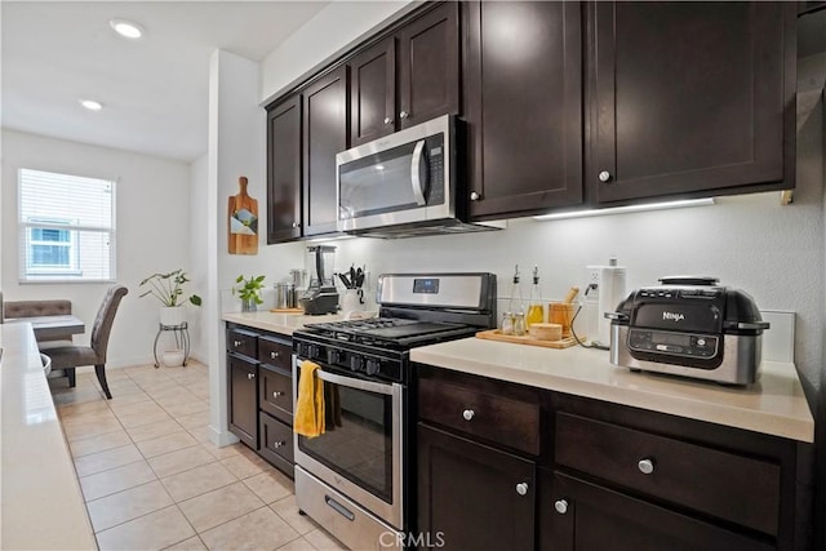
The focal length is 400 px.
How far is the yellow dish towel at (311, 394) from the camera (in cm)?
179.0
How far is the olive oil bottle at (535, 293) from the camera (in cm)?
177.0
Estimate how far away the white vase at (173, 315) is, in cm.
518.0
